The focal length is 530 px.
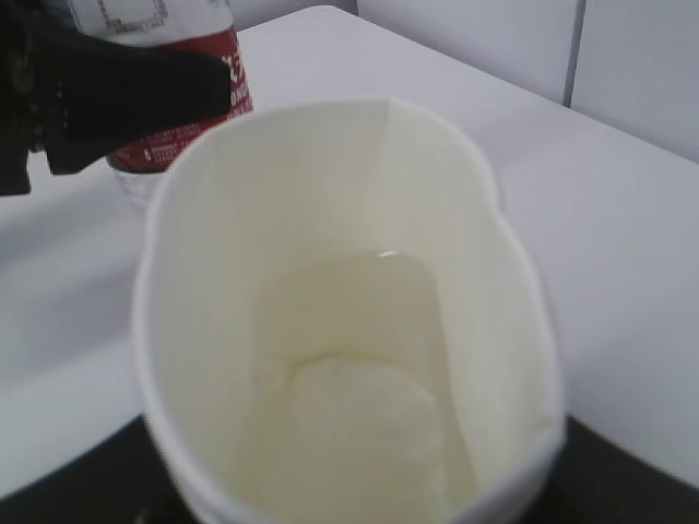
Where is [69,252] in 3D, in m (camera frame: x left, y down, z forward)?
(0.208, 0.008, 0.397)

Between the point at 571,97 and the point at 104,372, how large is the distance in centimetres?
38.7

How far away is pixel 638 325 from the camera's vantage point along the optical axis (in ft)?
0.887

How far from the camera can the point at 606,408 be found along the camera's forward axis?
24.1 centimetres

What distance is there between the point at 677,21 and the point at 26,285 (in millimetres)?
460

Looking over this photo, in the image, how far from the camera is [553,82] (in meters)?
0.440

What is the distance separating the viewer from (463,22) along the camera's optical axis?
50.4 centimetres

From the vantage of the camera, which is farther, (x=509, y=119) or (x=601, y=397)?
(x=509, y=119)

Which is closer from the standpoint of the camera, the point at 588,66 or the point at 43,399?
the point at 43,399

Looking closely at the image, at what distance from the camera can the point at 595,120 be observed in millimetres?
419

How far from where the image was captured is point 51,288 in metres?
0.369

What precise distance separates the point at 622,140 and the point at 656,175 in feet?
0.149

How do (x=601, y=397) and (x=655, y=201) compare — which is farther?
(x=655, y=201)

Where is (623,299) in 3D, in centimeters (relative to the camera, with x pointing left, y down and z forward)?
(-14.2, 3.0, 28.4)

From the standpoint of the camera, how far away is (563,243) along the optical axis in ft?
1.051

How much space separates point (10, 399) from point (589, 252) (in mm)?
339

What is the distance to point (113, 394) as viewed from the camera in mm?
293

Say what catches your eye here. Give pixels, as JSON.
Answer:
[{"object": "cup", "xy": [482, 285]}]
